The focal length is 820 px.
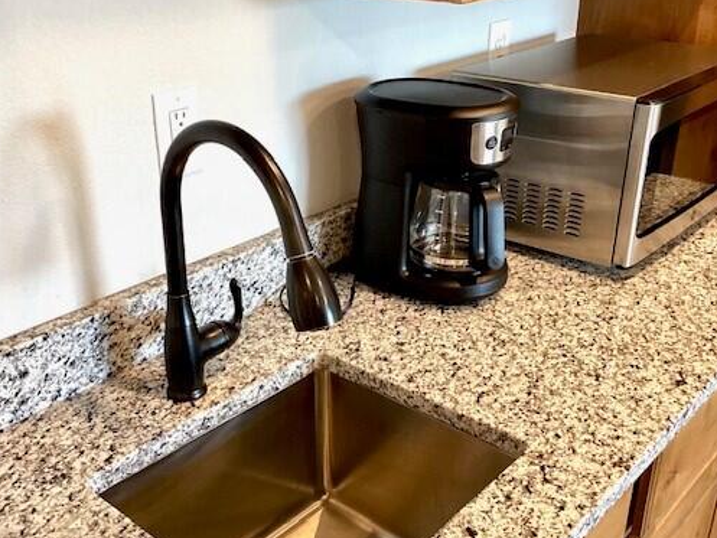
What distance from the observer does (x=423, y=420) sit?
39.9 inches

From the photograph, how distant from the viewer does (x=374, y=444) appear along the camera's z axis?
3.60 ft

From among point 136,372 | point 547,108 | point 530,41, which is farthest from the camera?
point 530,41

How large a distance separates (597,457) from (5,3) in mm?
779

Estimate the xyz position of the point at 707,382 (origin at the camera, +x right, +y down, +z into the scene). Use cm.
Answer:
(43, 14, 102)

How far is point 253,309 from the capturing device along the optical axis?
1.18m

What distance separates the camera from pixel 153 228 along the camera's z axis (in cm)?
105

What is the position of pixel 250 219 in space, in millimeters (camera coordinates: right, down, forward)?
(-156, -71, 1177)

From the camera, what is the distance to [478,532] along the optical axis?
2.58ft

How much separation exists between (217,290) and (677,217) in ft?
2.53

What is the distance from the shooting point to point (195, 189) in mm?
1081

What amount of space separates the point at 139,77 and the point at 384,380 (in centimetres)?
47

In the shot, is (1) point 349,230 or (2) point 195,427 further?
(1) point 349,230

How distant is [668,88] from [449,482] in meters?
0.68

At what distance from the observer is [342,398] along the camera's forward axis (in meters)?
1.10

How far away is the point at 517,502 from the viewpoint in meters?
0.82

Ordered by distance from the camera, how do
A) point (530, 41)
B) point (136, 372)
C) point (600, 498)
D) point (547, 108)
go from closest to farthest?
point (600, 498) → point (136, 372) → point (547, 108) → point (530, 41)

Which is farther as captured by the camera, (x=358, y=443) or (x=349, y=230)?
(x=349, y=230)

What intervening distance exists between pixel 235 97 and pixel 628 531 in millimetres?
769

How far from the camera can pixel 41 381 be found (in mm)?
936

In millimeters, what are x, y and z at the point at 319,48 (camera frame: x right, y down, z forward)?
(-57, -320, 1196)

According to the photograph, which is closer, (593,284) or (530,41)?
(593,284)

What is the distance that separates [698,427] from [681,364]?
13 centimetres
